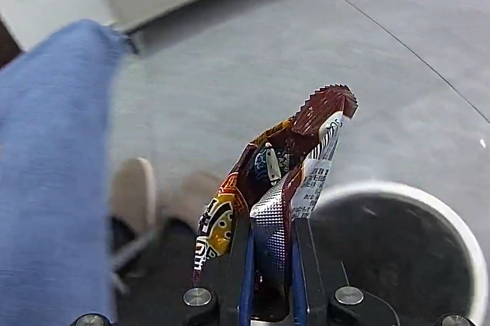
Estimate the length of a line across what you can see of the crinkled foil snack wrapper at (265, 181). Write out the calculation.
Actual size ≈ 3.2 cm
Opposite edges: (232, 169), (316, 201)
Size in pixels = sqrt((316 - 232)^2 + (201 - 169)^2) = 90 px
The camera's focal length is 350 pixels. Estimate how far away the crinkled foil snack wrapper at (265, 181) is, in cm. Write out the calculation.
Depth = focal length * actual size / size in pixels = 350 * 3.2 / 90 = 12.4 cm
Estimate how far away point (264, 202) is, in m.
0.111
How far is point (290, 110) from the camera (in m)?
0.893
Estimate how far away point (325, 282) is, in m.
0.087
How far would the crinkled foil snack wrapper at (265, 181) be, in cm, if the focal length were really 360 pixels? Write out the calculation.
Depth = focal length * actual size / size in pixels = 360 * 3.2 / 90 = 12.8 cm
